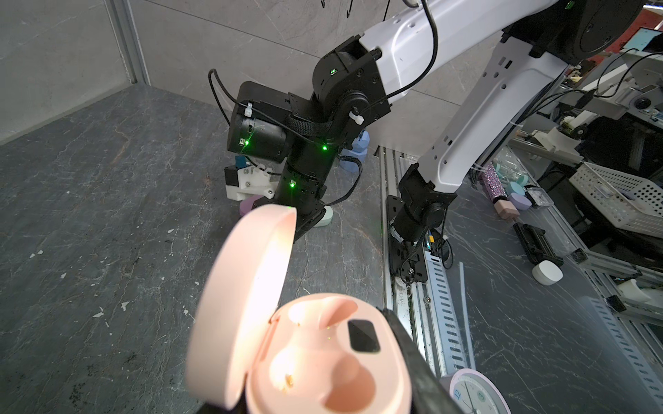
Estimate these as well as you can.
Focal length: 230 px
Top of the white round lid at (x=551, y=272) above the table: 1.0 inches.
